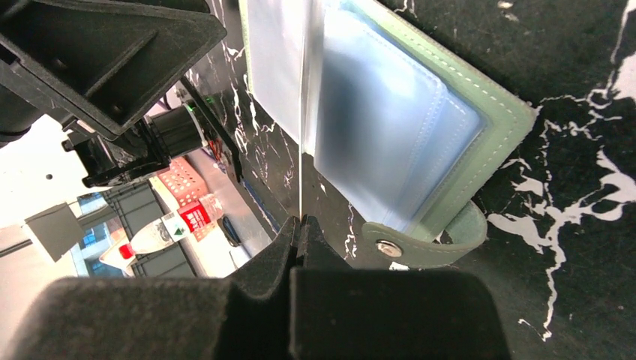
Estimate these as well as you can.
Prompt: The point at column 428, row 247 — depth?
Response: 0.104 meters.

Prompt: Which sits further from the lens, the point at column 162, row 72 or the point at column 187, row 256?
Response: The point at column 187, row 256.

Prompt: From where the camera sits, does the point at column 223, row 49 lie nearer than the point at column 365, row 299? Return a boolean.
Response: False

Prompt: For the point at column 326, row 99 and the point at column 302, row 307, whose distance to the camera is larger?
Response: The point at column 326, row 99.

